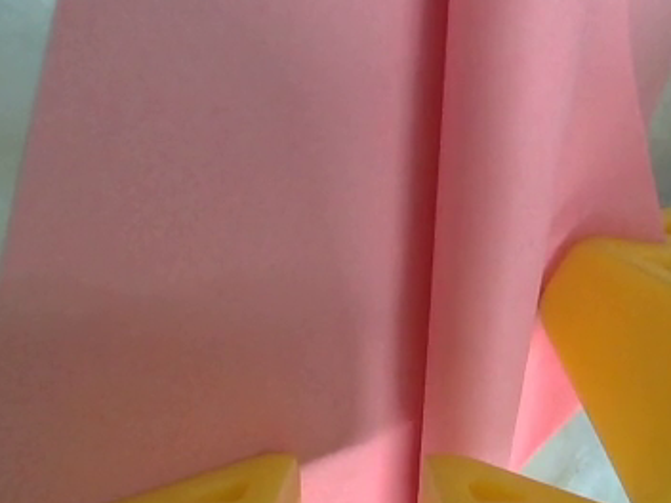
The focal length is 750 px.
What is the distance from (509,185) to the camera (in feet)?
0.285

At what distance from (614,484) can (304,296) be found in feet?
0.424

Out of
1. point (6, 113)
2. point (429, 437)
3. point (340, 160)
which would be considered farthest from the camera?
point (429, 437)

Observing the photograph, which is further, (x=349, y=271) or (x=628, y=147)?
(x=628, y=147)

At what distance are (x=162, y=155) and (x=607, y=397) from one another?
6.9cm

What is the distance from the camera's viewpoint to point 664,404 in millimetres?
90

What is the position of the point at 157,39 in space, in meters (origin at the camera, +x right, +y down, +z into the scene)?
(-0.014, -0.017, 0.060)

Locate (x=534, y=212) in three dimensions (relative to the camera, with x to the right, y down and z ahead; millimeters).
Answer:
(24, -5, 91)

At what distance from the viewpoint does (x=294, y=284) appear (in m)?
0.081

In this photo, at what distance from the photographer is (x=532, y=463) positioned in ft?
0.470

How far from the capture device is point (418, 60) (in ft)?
0.263

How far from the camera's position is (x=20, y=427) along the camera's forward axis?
6.6 cm

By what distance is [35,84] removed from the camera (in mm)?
56

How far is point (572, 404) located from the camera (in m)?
0.141

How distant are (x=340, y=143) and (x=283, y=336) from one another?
0.072 feet

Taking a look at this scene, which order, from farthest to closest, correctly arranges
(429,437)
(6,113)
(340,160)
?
(429,437)
(340,160)
(6,113)

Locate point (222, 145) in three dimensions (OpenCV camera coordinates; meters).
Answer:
(-0.010, -0.010, 0.068)

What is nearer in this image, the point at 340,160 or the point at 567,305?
the point at 340,160

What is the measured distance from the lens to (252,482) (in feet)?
0.269

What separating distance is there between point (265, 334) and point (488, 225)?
2.9 cm

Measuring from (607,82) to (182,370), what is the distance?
69 millimetres
